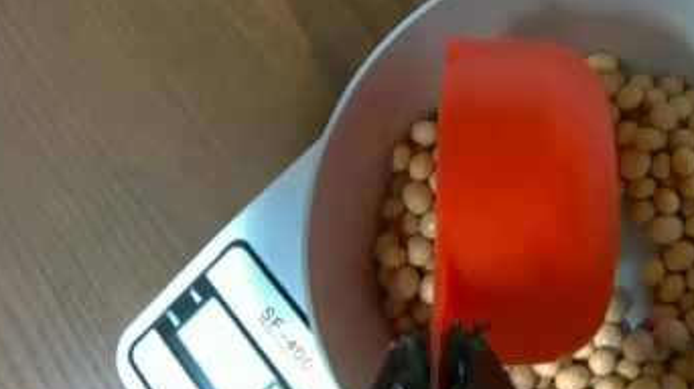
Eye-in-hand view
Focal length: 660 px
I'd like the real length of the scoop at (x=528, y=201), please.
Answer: It measures roughly 5.6cm.
